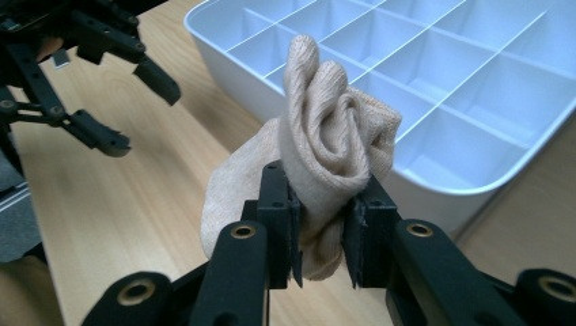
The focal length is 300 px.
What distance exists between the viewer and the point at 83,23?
0.205 meters

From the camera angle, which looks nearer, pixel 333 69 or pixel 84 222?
pixel 333 69

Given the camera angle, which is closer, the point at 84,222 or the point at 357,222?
the point at 357,222

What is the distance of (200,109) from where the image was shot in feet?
1.082

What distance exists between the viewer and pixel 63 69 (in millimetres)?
429

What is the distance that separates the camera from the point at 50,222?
10.57 inches

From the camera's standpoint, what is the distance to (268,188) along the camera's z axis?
0.080m

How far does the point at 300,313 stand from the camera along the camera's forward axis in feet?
0.635

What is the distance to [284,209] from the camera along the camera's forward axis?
0.070m

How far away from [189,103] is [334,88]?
296mm

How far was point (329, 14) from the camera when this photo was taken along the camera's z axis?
33.6cm

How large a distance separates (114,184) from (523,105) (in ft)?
1.208

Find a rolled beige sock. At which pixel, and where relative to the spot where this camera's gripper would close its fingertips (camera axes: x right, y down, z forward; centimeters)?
(326, 155), offset (0.1, -0.8, -3.8)

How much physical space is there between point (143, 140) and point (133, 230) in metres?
0.106

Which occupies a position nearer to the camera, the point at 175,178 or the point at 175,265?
the point at 175,265

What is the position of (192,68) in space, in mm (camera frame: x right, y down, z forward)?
(-123, -122, 380)

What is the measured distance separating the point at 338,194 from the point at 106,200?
0.270 m

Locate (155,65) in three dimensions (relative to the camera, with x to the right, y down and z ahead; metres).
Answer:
(-0.105, -0.077, 0.234)
